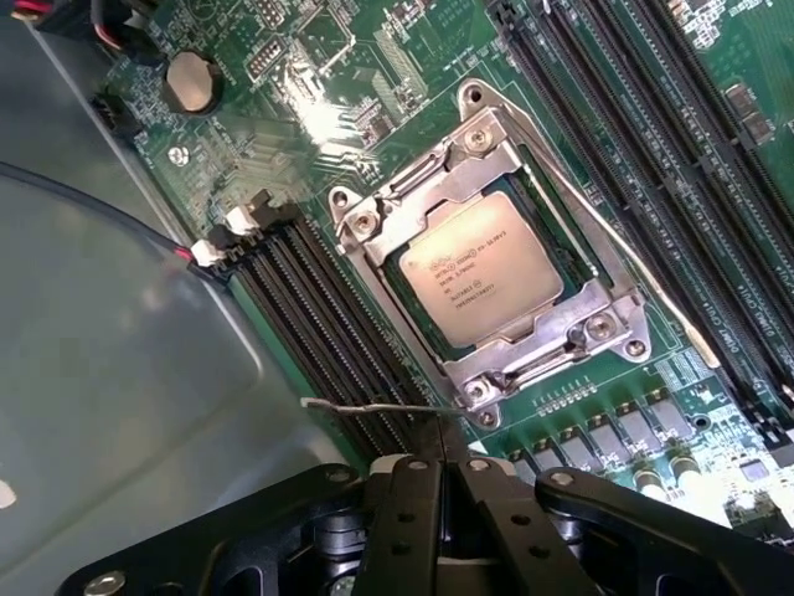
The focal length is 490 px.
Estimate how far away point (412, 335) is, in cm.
17.9
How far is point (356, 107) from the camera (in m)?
0.165
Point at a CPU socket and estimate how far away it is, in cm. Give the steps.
Pixel: (498, 278)
Endpoints: (397, 331), (579, 203)
Size in the image = sqrt((579 - 397)^2 + (331 - 203)^2) = 223 px
Actual size ≈ 7.5 cm
Depth = focal length * actual size / size in the image = 490 * 7.5 / 223 = 16.5 cm
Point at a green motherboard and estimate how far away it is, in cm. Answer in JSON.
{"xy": [340, 87], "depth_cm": 16.5}
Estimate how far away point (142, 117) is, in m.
0.192
